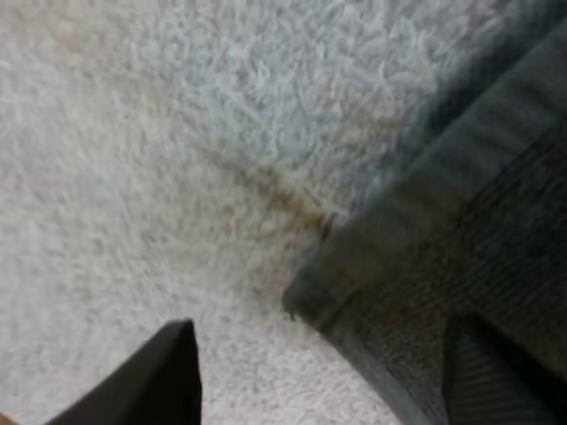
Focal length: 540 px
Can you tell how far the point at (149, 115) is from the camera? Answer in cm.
Somewhere near 13.8 centimeters.
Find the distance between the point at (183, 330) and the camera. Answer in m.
I'd say 0.096 meters.
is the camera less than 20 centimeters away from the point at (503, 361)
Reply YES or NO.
YES
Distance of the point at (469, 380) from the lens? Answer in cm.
Approximately 9.2 centimeters.
